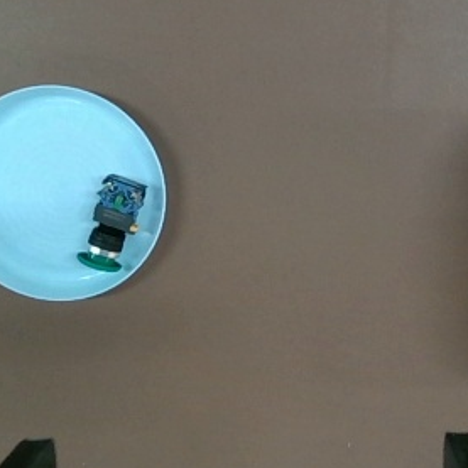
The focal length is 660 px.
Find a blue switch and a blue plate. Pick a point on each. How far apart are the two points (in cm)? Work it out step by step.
Blue switch: at (114, 223), depth ≈ 54.6 cm
Blue plate: at (2, 201), depth ≈ 56.7 cm
Difference across the image ≈ 10.5 cm
Depth difference = 56.7 - 54.6 = 2.1 cm
Total distance = √(difference across the image² + depth difference²) = √(10.5² + 2.1²) = 10.7 cm
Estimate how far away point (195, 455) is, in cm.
61.5
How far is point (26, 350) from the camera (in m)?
0.592
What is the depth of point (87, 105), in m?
0.556
